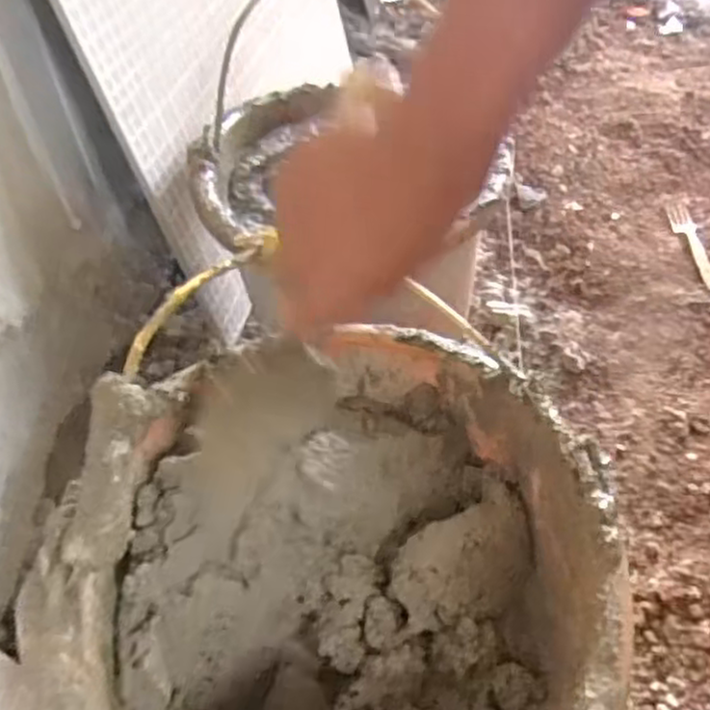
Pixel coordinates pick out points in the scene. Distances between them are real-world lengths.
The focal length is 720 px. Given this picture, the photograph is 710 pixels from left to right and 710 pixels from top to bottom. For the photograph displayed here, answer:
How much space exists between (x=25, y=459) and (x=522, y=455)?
334mm

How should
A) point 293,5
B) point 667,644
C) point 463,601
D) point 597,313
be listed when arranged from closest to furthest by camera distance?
point 463,601
point 667,644
point 597,313
point 293,5

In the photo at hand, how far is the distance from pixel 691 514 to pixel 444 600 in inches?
11.16

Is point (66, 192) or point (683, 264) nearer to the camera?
point (66, 192)

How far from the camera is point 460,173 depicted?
29.9cm

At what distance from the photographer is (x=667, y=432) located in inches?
24.19

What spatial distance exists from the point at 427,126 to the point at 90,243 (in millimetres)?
392

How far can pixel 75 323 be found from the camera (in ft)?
1.942

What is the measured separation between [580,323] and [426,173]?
18.99 inches

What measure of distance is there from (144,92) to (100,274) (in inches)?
5.93

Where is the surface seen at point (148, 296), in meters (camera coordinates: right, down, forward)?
(-0.181, -0.057, 0.693)

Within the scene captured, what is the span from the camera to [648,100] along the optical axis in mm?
1000

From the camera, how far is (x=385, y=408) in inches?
18.27

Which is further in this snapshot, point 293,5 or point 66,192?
point 293,5

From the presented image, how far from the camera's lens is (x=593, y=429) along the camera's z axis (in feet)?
2.101

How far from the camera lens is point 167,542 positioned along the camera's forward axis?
386 millimetres

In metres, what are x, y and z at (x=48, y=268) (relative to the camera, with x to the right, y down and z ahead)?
(-0.214, -0.065, 0.557)

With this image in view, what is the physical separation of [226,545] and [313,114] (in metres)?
0.424

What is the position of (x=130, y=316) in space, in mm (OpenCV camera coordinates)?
(-190, -37, 672)

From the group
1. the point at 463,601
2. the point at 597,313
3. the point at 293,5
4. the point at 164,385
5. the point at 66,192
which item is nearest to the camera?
the point at 463,601

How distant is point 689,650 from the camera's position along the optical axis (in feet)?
1.626

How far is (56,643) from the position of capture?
33.0 centimetres

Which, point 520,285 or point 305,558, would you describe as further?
point 520,285
